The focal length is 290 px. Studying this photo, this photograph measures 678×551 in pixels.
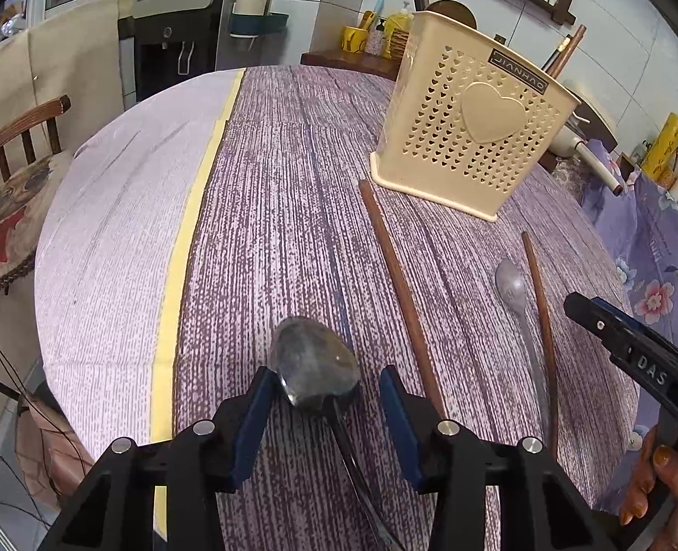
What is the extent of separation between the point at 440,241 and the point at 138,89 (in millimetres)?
995

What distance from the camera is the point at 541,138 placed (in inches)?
7.05

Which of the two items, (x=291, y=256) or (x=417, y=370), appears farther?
(x=291, y=256)

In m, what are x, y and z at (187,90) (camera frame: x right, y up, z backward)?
(-0.215, 0.277, -0.321)

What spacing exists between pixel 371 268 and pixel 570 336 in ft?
0.63

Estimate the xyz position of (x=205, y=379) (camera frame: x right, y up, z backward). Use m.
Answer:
(-0.060, -0.046, -0.115)

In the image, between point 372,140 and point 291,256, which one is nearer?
point 291,256

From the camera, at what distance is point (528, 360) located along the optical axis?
16.4cm

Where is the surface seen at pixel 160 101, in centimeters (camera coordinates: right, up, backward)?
(-23.5, 24.3, -28.8)

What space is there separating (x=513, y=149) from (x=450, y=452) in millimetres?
233

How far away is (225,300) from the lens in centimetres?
14.2

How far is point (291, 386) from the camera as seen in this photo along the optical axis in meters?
0.10

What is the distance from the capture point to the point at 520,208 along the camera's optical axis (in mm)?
301

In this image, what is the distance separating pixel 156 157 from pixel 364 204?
0.612 ft

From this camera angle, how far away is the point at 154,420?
0.316ft

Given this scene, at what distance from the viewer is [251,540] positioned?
76 mm

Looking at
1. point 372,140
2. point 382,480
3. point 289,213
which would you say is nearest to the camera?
point 382,480

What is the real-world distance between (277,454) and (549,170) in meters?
0.93

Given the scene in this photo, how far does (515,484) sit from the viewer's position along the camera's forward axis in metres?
0.05

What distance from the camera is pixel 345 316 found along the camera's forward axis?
153 millimetres

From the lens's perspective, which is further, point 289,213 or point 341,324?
point 289,213

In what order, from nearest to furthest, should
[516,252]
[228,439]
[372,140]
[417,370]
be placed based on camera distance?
[228,439] < [417,370] < [516,252] < [372,140]

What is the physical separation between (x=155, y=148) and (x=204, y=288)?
0.576 feet
